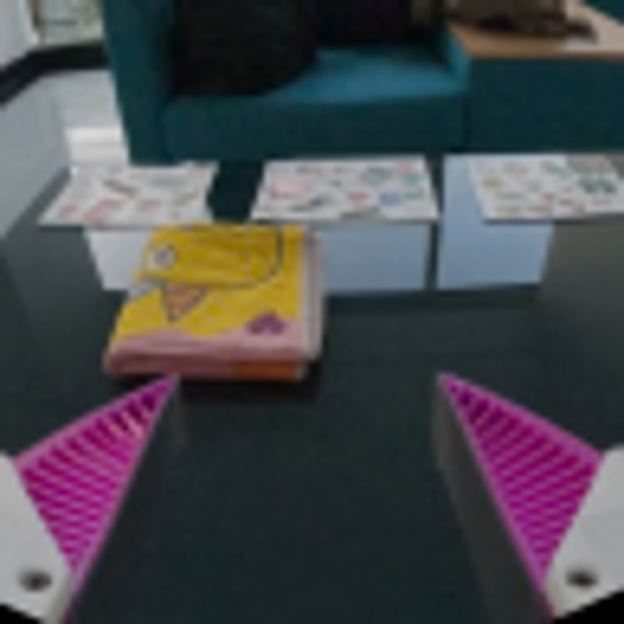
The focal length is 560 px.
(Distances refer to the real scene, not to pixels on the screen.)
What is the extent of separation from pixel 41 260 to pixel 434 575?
19.92 inches

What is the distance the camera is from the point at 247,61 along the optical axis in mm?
992

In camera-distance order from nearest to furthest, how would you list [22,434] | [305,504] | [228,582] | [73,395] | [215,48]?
[228,582] < [305,504] < [22,434] < [73,395] < [215,48]

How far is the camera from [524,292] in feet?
1.652

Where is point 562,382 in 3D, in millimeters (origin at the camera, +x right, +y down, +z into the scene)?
(198, 66, 419)

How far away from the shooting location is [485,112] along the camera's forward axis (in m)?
0.986

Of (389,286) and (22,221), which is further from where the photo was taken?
(22,221)

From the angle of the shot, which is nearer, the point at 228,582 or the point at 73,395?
the point at 228,582

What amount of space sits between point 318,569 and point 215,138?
35.48 inches

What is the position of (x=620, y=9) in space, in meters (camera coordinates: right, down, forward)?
(0.950, -0.837, 1.321)

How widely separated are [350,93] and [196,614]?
0.953 m

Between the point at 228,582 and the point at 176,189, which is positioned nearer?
the point at 228,582

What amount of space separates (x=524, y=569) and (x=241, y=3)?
1.043 meters

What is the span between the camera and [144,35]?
935 mm

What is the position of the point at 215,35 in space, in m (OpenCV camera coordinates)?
(-0.183, -0.512, 0.954)

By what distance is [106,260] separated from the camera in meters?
0.579

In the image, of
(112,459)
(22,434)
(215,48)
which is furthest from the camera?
(215,48)

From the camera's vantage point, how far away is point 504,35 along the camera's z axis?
98.0 cm

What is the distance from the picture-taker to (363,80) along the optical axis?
1.070 meters

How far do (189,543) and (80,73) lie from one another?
3071 millimetres

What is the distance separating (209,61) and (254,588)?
0.952 m

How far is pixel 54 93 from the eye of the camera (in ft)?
8.377

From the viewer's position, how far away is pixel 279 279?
0.512 meters
